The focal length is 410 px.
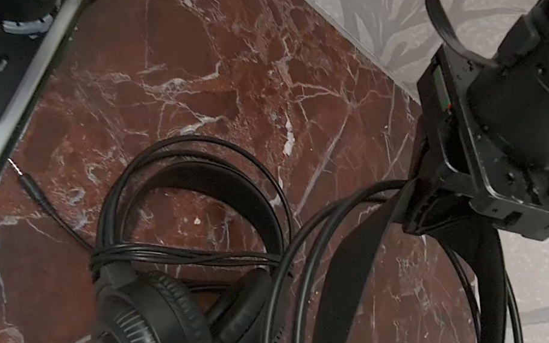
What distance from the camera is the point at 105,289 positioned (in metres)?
0.334

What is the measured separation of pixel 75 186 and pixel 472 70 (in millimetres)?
328

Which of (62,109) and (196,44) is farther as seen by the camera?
(196,44)

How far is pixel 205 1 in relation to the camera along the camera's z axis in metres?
0.515

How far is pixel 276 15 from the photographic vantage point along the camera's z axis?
0.579 meters

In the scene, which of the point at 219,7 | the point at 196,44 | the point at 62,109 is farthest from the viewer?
the point at 219,7

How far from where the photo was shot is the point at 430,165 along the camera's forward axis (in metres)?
0.203

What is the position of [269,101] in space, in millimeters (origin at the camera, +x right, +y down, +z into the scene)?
(-1, -80, 531)

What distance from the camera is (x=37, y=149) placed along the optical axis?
382 mm

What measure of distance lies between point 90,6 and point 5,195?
0.179 metres

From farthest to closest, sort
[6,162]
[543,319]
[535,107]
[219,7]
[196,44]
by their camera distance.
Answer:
1. [543,319]
2. [219,7]
3. [196,44]
4. [6,162]
5. [535,107]

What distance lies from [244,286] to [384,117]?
41.1 cm

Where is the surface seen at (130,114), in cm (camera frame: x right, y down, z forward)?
(-12.6, -4.9, 43.1)

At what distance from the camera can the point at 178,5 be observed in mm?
492

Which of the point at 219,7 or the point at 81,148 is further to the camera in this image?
the point at 219,7

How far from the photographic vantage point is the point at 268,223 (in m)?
0.437

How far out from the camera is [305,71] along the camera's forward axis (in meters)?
0.583

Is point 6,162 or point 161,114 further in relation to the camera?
point 161,114

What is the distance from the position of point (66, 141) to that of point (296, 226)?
240mm

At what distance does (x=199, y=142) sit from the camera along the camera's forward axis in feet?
1.516

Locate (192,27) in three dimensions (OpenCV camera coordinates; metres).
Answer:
(-0.082, -0.148, 0.495)

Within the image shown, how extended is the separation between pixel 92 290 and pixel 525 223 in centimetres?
33.5

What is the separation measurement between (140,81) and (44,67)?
0.241ft
